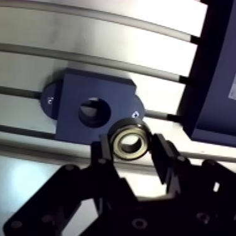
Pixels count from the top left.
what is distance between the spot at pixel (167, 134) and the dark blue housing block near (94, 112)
They're about 4.0 inches apart.
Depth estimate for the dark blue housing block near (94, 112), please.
The depth is 10.6 inches.
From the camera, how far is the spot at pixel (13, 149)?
Somewhere near 11.1 inches.
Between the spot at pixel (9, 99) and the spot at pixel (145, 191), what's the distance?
approx 8.7 inches
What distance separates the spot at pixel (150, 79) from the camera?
Roughly 10.7 inches from the viewpoint.
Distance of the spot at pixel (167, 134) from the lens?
12.1 inches, roughly.
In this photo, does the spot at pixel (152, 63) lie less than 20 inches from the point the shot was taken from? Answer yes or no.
Yes
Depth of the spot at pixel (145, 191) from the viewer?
About 13.0 inches from the camera.
